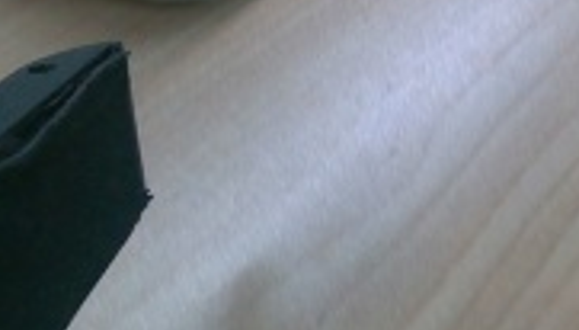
Q: Pixel (129, 161) is how far from the camera?
Options: 0.053 m | 0.093 m
A: 0.093 m
Q: Pixel (503, 280) is how far from the camera?
Options: 0.256 m | 0.795 m | 0.145 m | 0.451 m
A: 0.145 m
Q: Pixel (167, 187) is how far from the camera?
Options: 0.298 m | 1.058 m | 0.158 m | 0.561 m
A: 0.158 m
Q: Pixel (177, 139) is how far from the camera?
Options: 0.325 m | 0.161 m
A: 0.161 m
Q: Pixel (481, 158) is how far from the camera?
Options: 0.344 m | 0.230 m | 0.514 m | 0.154 m
A: 0.154 m
Q: Pixel (161, 62) is how far from the camera?
Options: 0.168 m | 0.281 m
A: 0.168 m
Q: How far from the camera would you say pixel (308, 325) is?
Options: 0.232 m | 0.367 m | 0.146 m
A: 0.146 m
